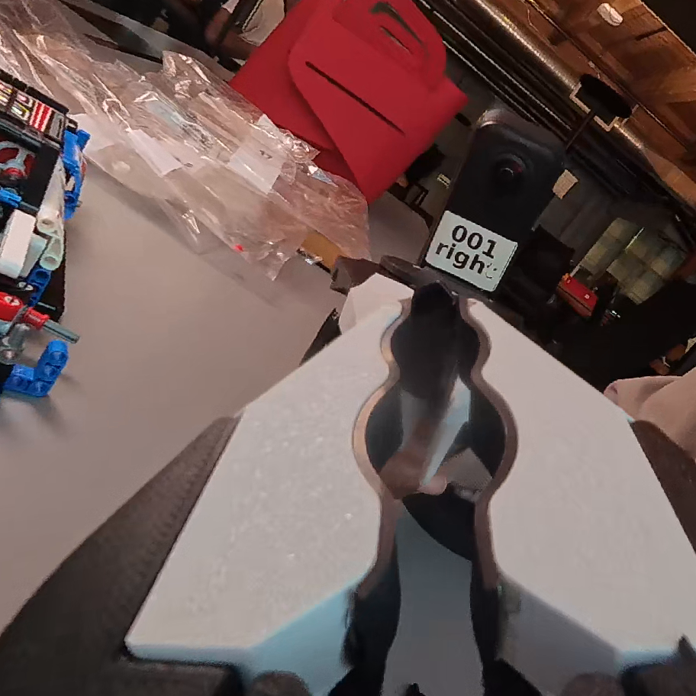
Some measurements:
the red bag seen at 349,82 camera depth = 99.2 cm
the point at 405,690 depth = 24.2 cm
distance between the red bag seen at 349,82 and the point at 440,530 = 82.8 cm
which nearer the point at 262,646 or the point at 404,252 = the point at 262,646
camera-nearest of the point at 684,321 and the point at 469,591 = the point at 469,591
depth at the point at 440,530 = 35.4 cm
